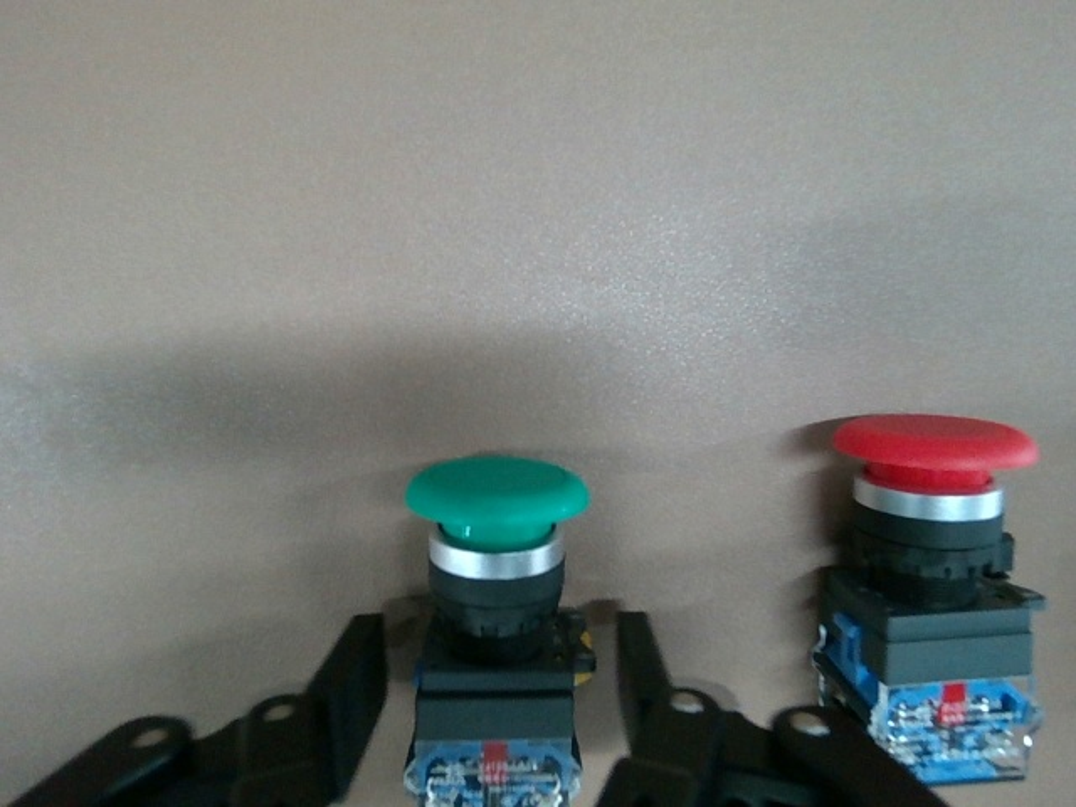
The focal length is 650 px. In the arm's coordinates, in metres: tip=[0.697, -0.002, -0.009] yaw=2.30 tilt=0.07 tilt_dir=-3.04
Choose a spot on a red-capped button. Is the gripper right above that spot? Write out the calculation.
Red-capped button: pixel (935, 553)
Spot straight below the gripper: (499, 642)
Error right in the image: about 0.092 m
Error up in the image: about 0.029 m
Image right, in the arm's axes = (cos(yaw), sin(yaw)) = (cos(2.30), sin(2.30)) = (-0.666, 0.746)
Image up, in the arm's axes = (-sin(yaw), cos(yaw)) = (-0.746, -0.666)
Move = error right * image right + error up * image up = 0.092 * (-0.666, 0.746) + 0.029 * (-0.746, -0.666) = (-0.083, 0.049) m
Target = tip + move = (0.697, -0.002) + (-0.083, 0.049) = (0.614, 0.047) m
Distance to move = sqrt((-0.083)^2 + 0.049^2) = 0.096 m
Lined up (within 0.02 m)? 0.096 >= 0.02, so no
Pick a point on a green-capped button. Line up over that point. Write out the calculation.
Green-capped button: pixel (496, 503)
Spot straight below the gripper: (499, 642)
Error right in the image: about 0.001 m
Error up in the image: about 0.043 m
Image right, in the arm's axes = (cos(yaw), sin(yaw)) = (cos(2.30), sin(2.30)) = (-0.666, 0.746)
Image up, in the arm's axes = (-sin(yaw), cos(yaw)) = (-0.746, -0.666)
Move = error right * image right + error up * image up = 0.001 * (-0.666, 0.746) + 0.043 * (-0.746, -0.666) = (-0.033, -0.028) m
Target = tip + move = (0.697, -0.002) + (-0.033, -0.028) = (0.664, -0.030) m
Distance to move = sqrt((-0.033)^2 + (-0.028)^2) = 0.043 m
Lined up before moving (within 0.02 m)? 0.043 >= 0.02, so no
